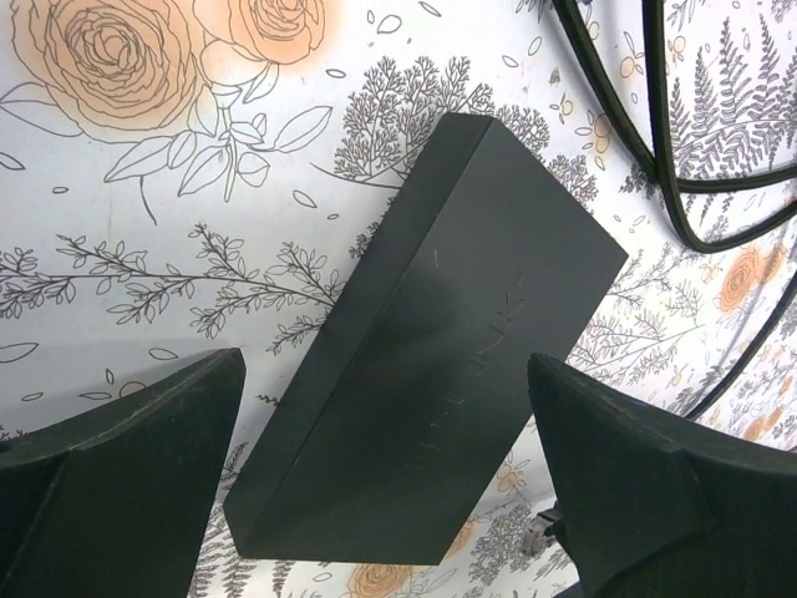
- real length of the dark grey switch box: 15.6 cm.
